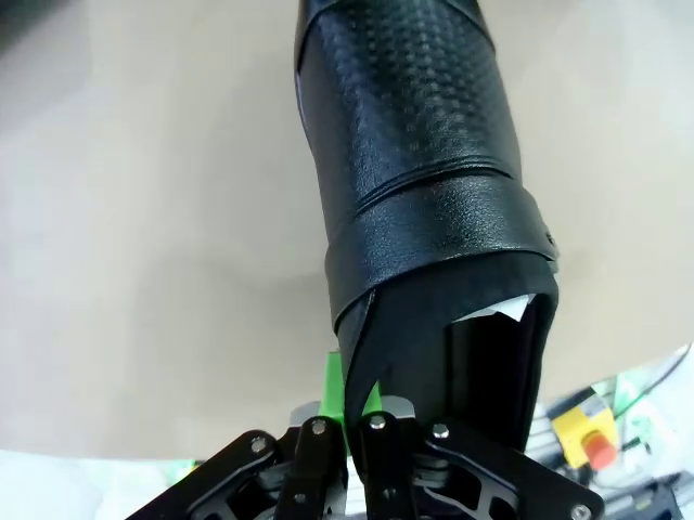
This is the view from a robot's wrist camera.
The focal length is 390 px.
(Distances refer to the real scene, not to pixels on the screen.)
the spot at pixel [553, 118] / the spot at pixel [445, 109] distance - 0.154 metres
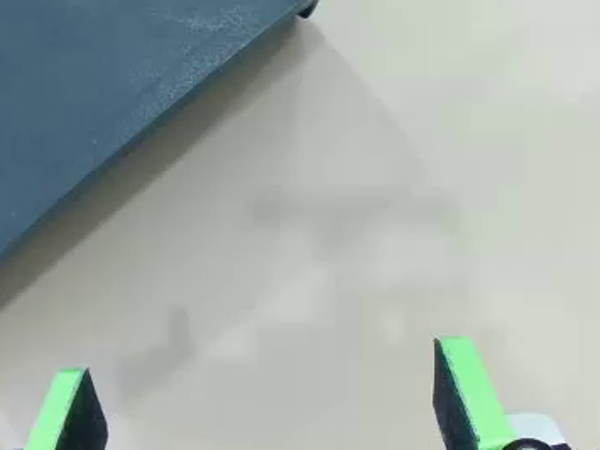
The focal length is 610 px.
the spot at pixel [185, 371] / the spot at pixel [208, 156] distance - 0.090 metres
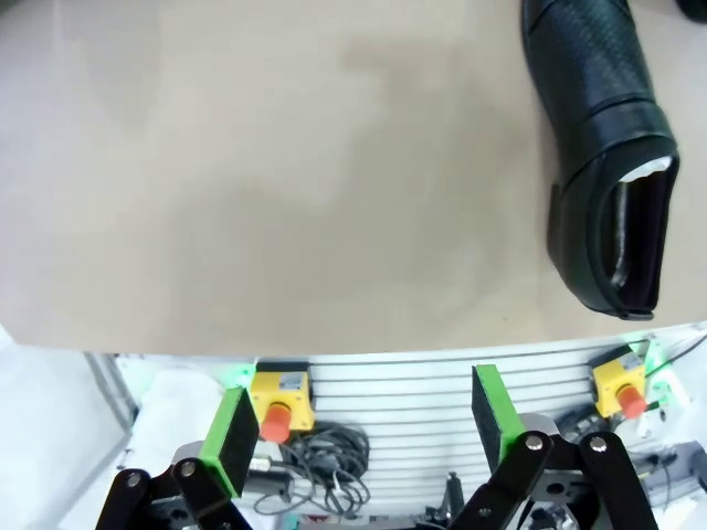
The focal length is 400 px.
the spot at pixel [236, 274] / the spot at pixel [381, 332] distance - 0.131 metres
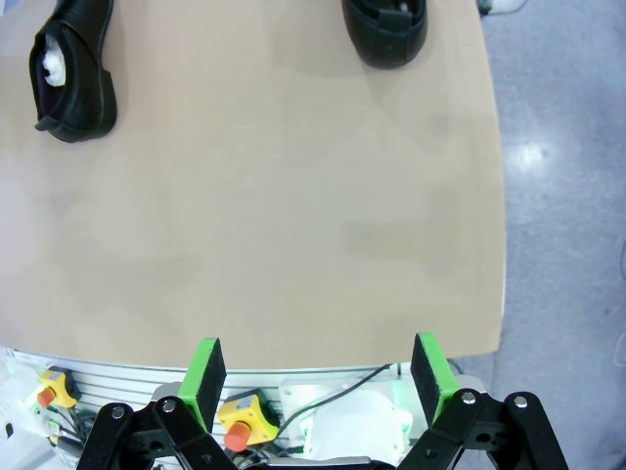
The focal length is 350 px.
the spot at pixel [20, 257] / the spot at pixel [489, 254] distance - 0.645 metres
